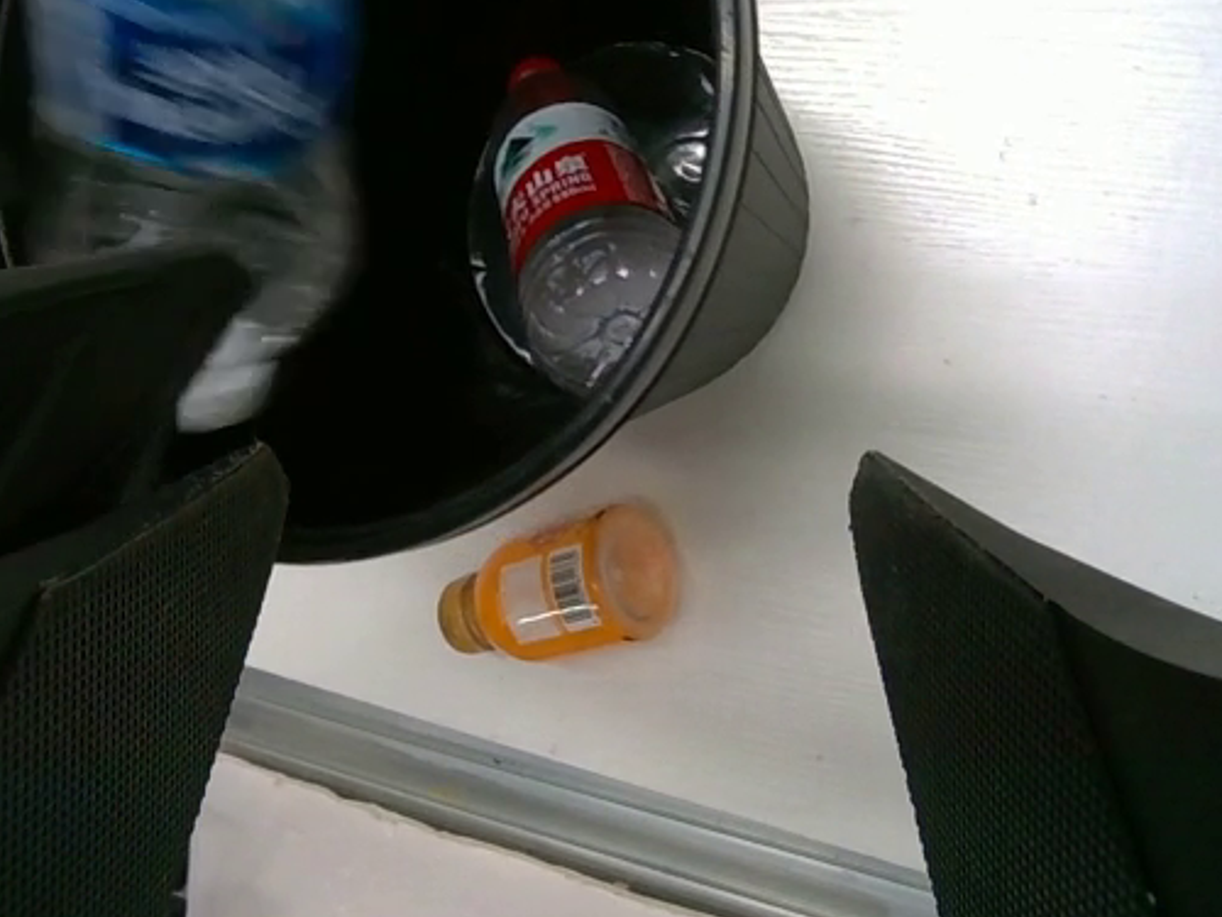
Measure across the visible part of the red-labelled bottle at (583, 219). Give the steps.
Actual size ≈ 5.6 cm
Edge pixels: (507, 236), (662, 203)
Size in the image = √((662 - 507)² + (236 - 203)²) = 158 px
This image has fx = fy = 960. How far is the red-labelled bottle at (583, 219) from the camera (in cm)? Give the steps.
Distance from the camera = focal length · actual size / size in the image = 960 · 5.6 / 158 = 34.0 cm
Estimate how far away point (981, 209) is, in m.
0.428
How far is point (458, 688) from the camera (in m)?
0.526
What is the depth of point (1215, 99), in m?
0.394
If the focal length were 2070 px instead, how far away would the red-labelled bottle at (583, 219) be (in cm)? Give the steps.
Distance from the camera = focal length · actual size / size in the image = 2070 · 5.6 / 158 = 73.4 cm
